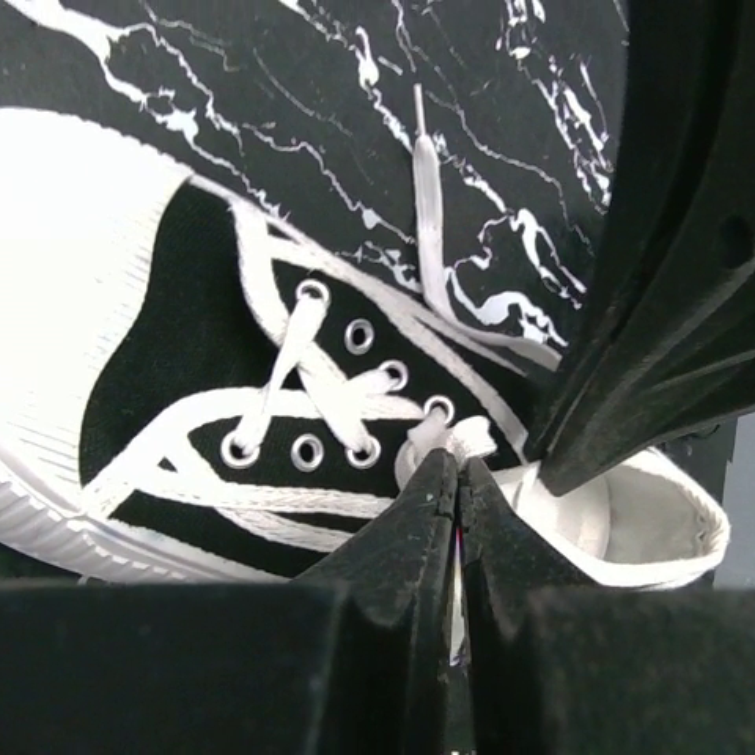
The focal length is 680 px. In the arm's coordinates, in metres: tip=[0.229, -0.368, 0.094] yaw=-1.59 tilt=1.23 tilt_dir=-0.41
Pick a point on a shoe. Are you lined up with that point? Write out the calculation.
Shoe: at (68, 305)
Spot straight below the gripper: (374, 470)
Offset right in the picture ≈ -0.070 m
Offset up in the picture ≈ 0.029 m
Picture right, in the arm's axes = (cos(yaw), sin(yaw)) = (cos(-1.59), sin(-1.59)) = (-0.019, -1.000)
Picture up, in the arm's axes = (-sin(yaw), cos(yaw)) = (1.000, -0.019)
Move = offset right · picture right + offset up · picture up = -0.070 · (-0.019, -1.000) + 0.029 · (1.000, -0.019) = (0.030, 0.069) m
New position = tip + move = (0.229, -0.368) + (0.030, 0.069) = (0.259, -0.299) m
Distance to move = √(0.030² + 0.069²) = 0.075 m
Lined up (within 0.02 m)? 0.075 ≥ 0.02, so no
